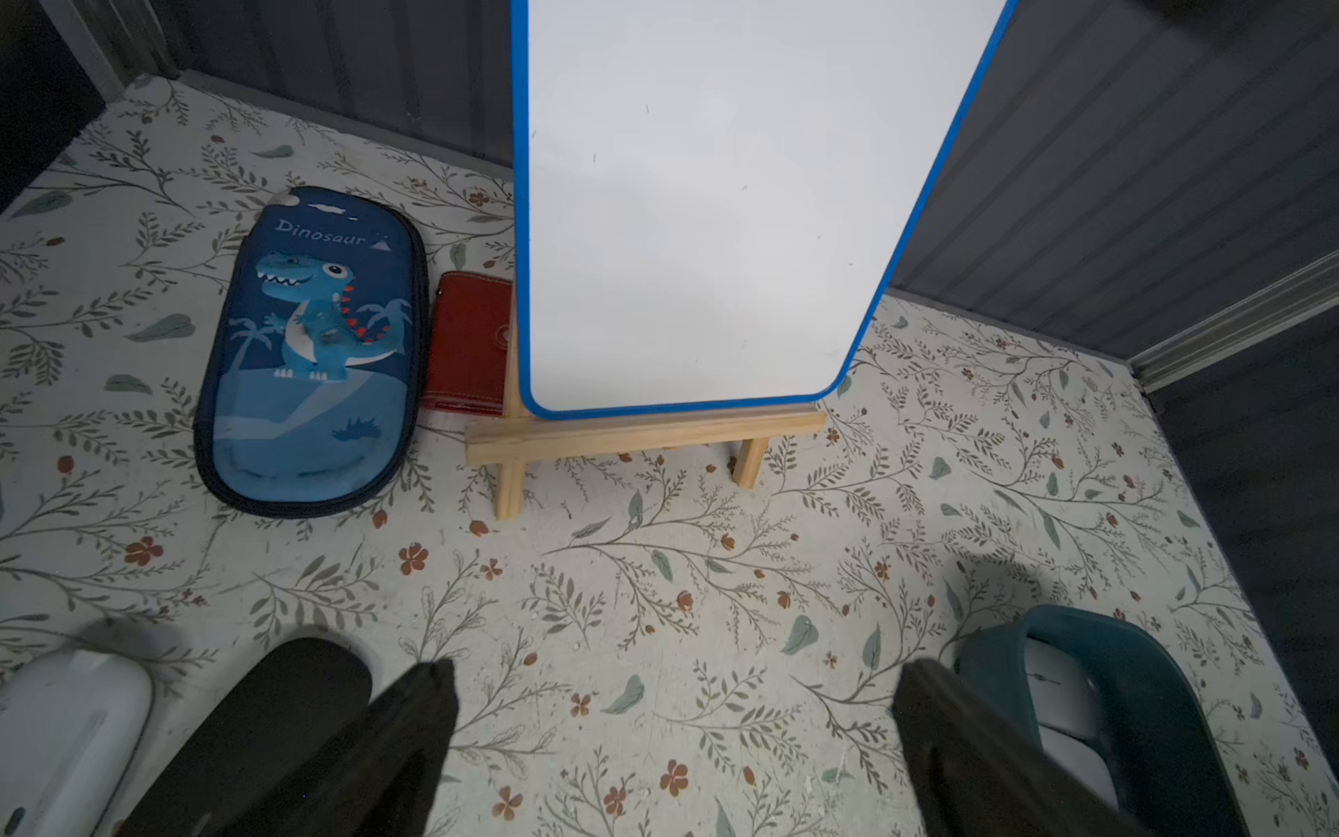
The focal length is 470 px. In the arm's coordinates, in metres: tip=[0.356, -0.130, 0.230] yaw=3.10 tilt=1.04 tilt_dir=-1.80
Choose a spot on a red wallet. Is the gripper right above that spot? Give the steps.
Red wallet: pixel (467, 358)
Spot straight below the gripper: (558, 709)
Offset right in the picture ≈ -0.088 m
Offset up in the picture ≈ 0.199 m
Picture right, in the arm's axes = (cos(yaw), sin(yaw)) = (cos(3.10), sin(3.10)) = (-0.999, 0.042)
Picture up, in the arm's axes = (-sin(yaw), cos(yaw)) = (-0.042, -0.999)
Move = offset right × picture right + offset up × picture up = -0.088 × (-0.999, 0.042) + 0.199 × (-0.042, -0.999) = (0.080, -0.202) m
New position = tip + move = (0.356, -0.130) + (0.080, -0.202) = (0.436, -0.332) m
Distance to move = √(0.080² + (-0.202)²) = 0.217 m
Lined up (within 0.02 m)? 0.217 ≥ 0.02, so no
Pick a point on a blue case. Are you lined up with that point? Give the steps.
Blue case: pixel (318, 361)
Spot straight below the gripper: (558, 709)
Offset right in the picture ≈ -0.165 m
Offset up in the picture ≈ 0.168 m
Picture right, in the arm's axes = (cos(yaw), sin(yaw)) = (cos(3.10), sin(3.10)) = (-0.999, 0.042)
Picture up, in the arm's axes = (-sin(yaw), cos(yaw)) = (-0.042, -0.999)
Move = offset right × picture right + offset up × picture up = -0.165 × (-0.999, 0.042) + 0.168 × (-0.042, -0.999) = (0.158, -0.175) m
New position = tip + move = (0.356, -0.130) + (0.158, -0.175) = (0.514, -0.305) m
Distance to move = √(0.158² + (-0.175)²) = 0.236 m
Lined up (within 0.02 m)? 0.236 ≥ 0.02, so no
